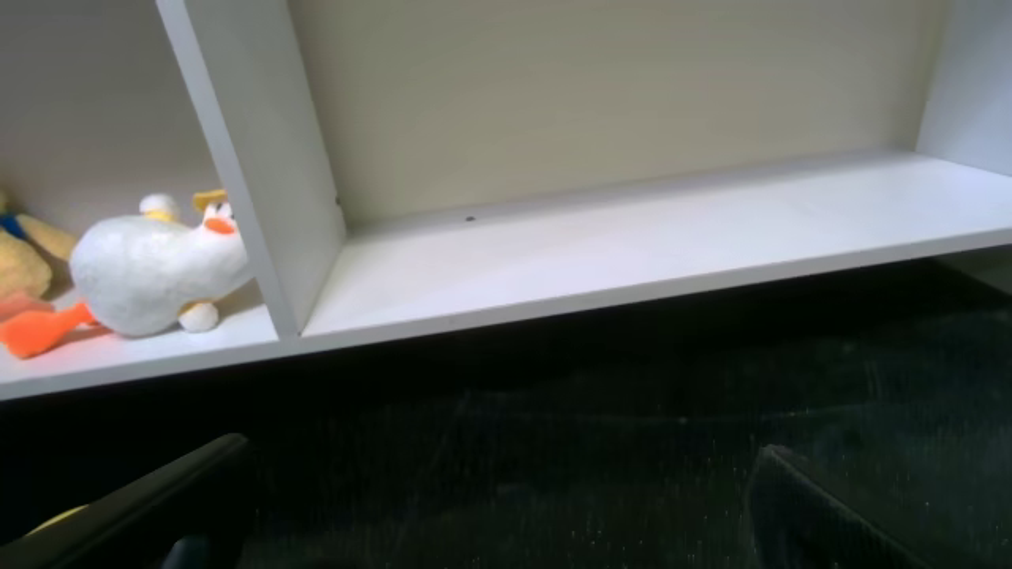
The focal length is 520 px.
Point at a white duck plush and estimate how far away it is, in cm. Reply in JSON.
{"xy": [155, 267], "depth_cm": 31.1}
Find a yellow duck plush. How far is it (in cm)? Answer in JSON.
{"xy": [26, 274], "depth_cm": 39.0}
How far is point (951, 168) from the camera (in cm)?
45.3
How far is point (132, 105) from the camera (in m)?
0.40
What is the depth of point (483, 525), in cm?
28.1
